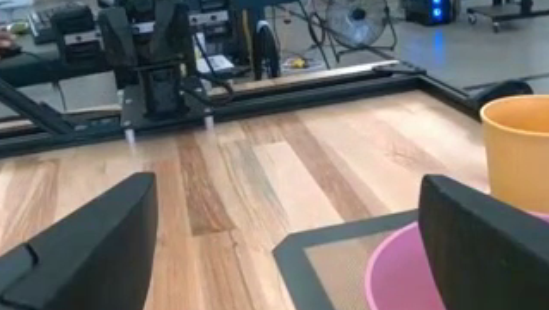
Q1. From where this photo was taken, how far away is the surface at (429, 30)?
A1. about 187.1 in

Q2. Tell me the distance from the camera to the surface at (468, 241).
A2. about 3.6 in

Q3. The surface at (341, 195) — depth?
A3. about 21.5 in

Q4. Does the gap between the lens and the surface at (451, 124) exceed 10 in?
A4. yes

Q5. Looking at this photo, is the surface at (202, 114) farther from the camera than the surface at (104, 102)?
A5. no

Q6. So how far away from us is the surface at (229, 278) in this picture?
A6. about 17.2 in

